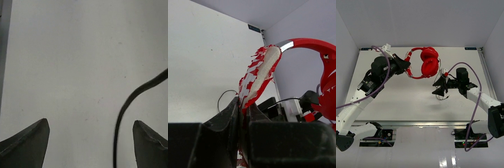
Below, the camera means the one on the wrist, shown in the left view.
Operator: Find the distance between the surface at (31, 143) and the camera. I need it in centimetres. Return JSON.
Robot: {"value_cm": 11.0}
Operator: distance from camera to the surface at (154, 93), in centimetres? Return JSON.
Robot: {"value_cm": 31.5}
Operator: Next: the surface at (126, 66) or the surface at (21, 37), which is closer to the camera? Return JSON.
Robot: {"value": "surface at (126, 66)"}
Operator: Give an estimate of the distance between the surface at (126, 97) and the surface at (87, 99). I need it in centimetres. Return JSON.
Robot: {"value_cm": 5.7}
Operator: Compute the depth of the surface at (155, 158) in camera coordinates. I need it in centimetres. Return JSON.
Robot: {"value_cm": 9.1}
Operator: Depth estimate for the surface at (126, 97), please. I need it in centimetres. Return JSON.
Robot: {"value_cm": 32.0}
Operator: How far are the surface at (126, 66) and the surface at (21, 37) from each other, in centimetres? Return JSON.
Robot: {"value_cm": 20.8}
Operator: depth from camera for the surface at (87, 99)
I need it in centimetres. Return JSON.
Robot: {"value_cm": 33.0}
